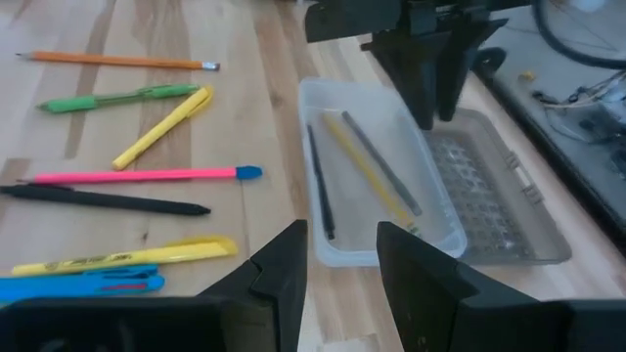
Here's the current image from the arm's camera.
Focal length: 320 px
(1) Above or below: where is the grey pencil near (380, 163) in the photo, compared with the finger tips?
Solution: above
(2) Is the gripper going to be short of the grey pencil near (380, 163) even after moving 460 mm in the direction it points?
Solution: no
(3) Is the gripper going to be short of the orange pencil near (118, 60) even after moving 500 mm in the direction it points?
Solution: no
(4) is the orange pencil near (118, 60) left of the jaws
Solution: yes
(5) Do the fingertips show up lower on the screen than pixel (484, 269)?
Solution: no
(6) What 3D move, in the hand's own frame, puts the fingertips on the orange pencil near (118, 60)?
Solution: 222 mm to the left, 55 mm up, 268 mm forward
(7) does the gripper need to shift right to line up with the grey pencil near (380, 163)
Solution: yes
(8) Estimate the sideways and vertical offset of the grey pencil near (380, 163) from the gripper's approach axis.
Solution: 62 mm to the right, 52 mm down
